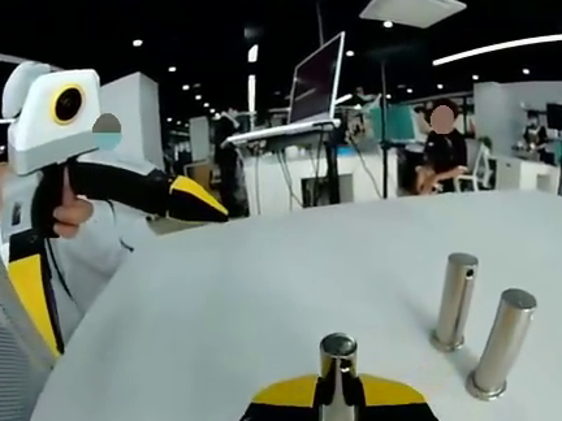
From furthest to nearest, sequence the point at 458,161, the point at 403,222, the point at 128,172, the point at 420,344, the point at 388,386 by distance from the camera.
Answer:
the point at 458,161 > the point at 403,222 > the point at 128,172 > the point at 420,344 > the point at 388,386

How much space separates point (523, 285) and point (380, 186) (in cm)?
193.5

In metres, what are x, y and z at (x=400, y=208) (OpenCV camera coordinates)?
(0.226, -0.008, 0.496)

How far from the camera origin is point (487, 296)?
0.612ft

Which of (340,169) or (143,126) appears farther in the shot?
(143,126)

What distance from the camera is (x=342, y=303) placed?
218 mm

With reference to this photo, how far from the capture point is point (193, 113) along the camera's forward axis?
15.264 ft

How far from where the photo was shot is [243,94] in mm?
4714

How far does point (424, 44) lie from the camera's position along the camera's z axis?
4.846 ft

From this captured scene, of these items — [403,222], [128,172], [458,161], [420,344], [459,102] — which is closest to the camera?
[420,344]

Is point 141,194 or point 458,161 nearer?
point 141,194

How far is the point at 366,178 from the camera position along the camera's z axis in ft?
6.760

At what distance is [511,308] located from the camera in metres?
0.085

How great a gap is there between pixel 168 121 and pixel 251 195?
3.433 m

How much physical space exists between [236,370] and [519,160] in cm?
343.2

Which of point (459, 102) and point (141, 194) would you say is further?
point (459, 102)

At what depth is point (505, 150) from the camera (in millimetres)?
3990

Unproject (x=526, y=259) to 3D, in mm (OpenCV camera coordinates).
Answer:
(296, 47, 235)

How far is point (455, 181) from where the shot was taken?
197.1 centimetres

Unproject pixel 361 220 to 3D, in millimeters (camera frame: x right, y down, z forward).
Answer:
(132, 15, 444)

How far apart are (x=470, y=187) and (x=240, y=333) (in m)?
2.464

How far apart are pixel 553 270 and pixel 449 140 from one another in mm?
2160

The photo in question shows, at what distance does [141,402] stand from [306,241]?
0.289m
